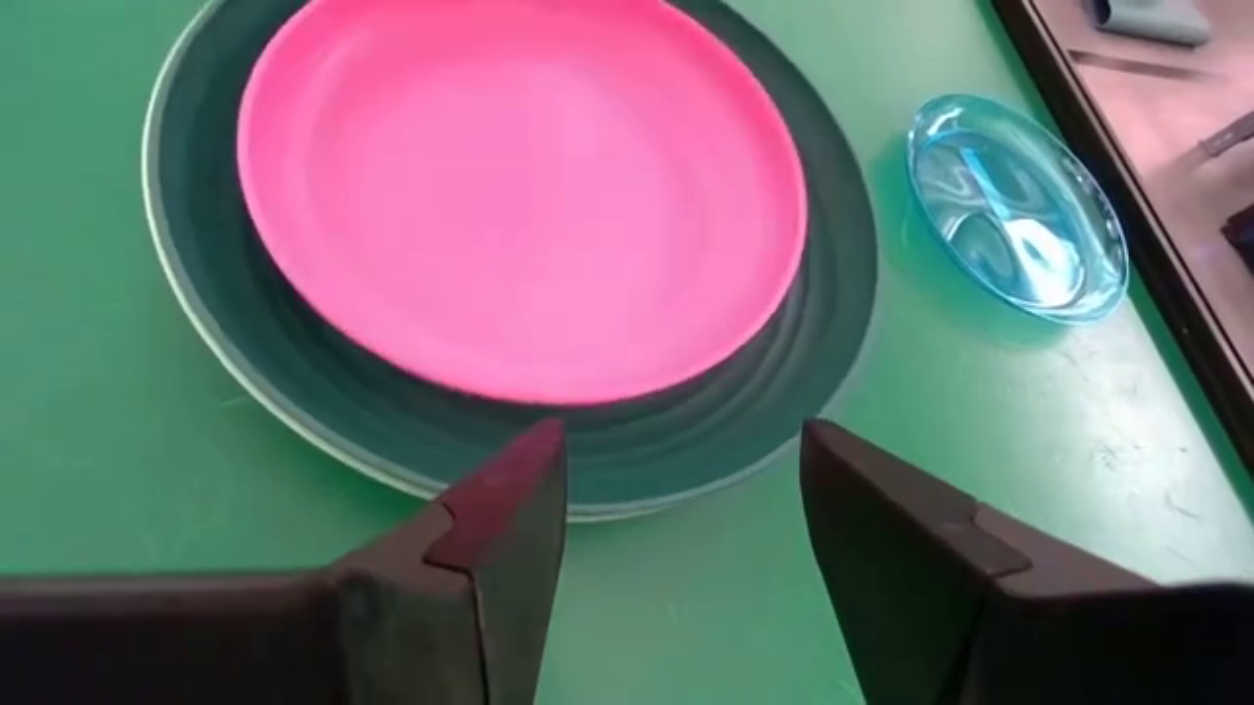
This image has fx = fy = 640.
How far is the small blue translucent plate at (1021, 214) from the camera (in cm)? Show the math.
Physical size ≈ 15.5 cm
Edge pixels: (918, 111), (1114, 306)
Apparent size = √((1114 - 918)² + (306 - 111)²) = 276 px
Distance = focal length · physical size / apparent size = 640 · 15.5 / 276 = 35.9 cm
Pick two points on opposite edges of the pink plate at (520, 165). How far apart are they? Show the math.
Physical size ≈ 19.2 cm
Edge pixels: (247, 201), (804, 201)
Apparent size = 804 - 247 = 557 px
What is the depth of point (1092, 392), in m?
0.331
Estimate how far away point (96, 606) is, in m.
0.035
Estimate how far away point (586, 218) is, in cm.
25.3
